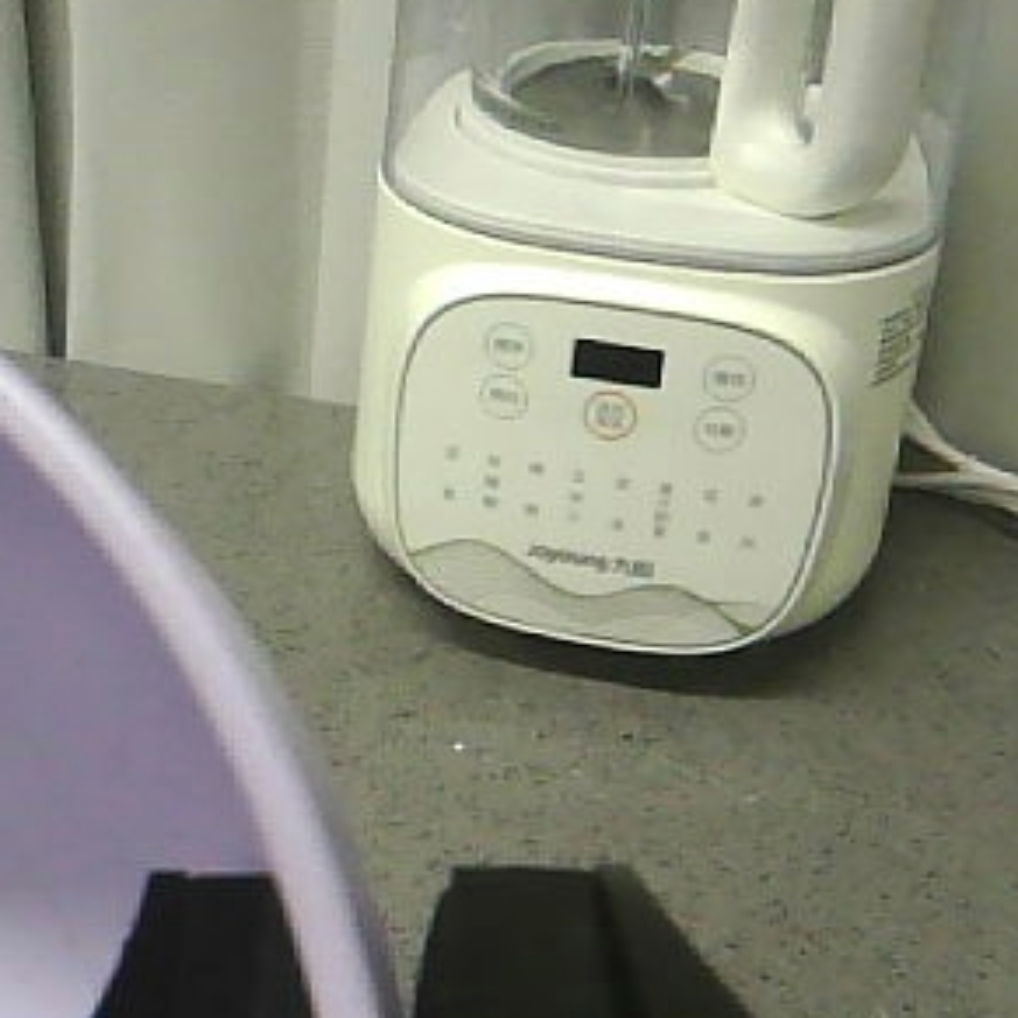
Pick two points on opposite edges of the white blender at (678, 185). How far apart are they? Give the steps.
Physical size ≈ 19.1 cm
Edges: (387, 157), (944, 212)
Size in the image = √((944 - 387)² + (212 - 157)²) = 560 px
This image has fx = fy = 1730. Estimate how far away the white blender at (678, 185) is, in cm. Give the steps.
Depth = focal length · physical size / size in the image = 1730 · 19.1 / 560 = 59.0 cm
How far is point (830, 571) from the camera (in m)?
0.61
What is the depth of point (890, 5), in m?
0.53
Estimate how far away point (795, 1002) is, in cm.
51.1
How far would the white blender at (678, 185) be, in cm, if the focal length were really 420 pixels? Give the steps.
Depth = focal length · physical size / size in the image = 420 · 19.1 / 560 = 14.3 cm
